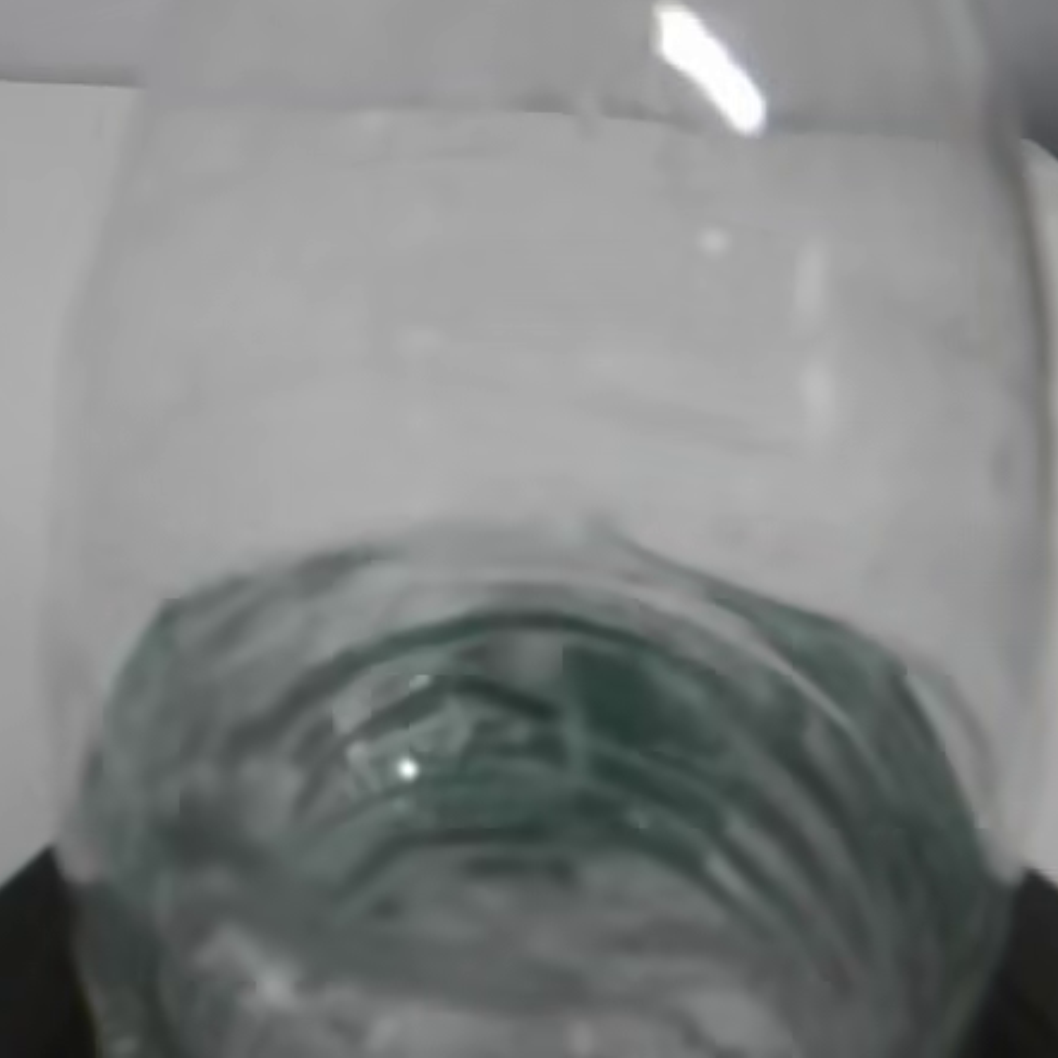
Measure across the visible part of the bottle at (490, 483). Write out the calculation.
Real size ~ 24.8 cm
Edges: (61, 483), (1047, 483)
Apparent size = 1047 - 61 = 986 px
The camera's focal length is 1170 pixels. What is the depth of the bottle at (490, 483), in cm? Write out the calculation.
Distance = focal length * real size / apparent size = 1170 * 24.8 / 986 = 29.4 cm
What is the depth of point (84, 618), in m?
0.247
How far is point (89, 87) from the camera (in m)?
0.599
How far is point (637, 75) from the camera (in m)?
0.491
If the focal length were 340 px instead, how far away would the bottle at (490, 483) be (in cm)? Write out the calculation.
Distance = focal length * real size / apparent size = 340 * 24.8 / 986 = 8.6 cm
